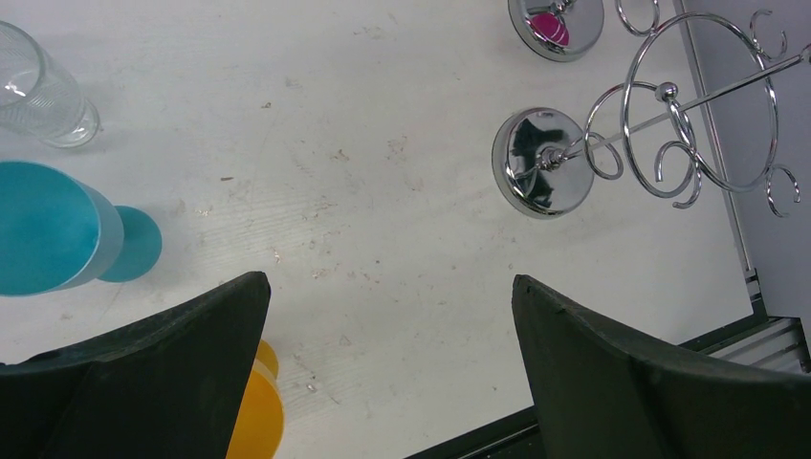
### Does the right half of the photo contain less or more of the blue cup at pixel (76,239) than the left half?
less

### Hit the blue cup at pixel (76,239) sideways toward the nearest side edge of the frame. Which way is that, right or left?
left

